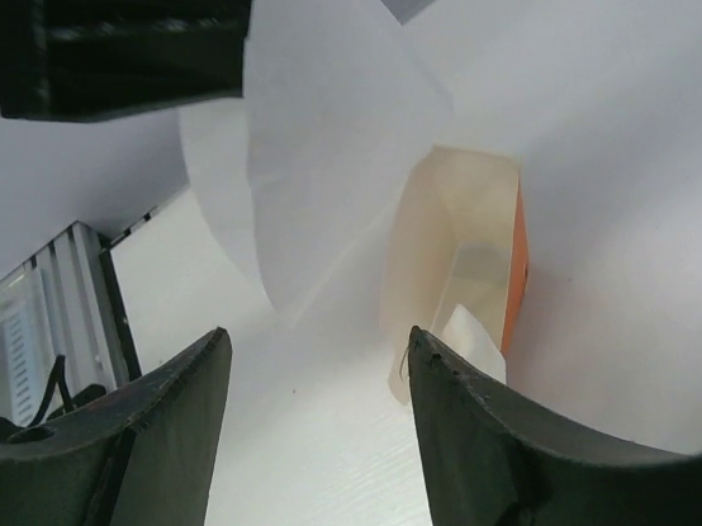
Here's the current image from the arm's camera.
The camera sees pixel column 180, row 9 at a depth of 0.119 meters.
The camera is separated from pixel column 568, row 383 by 0.310 meters.
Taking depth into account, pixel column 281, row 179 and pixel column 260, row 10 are 0.044 meters apart.
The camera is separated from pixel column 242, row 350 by 0.410 meters.
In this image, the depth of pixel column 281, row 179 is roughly 0.143 meters.
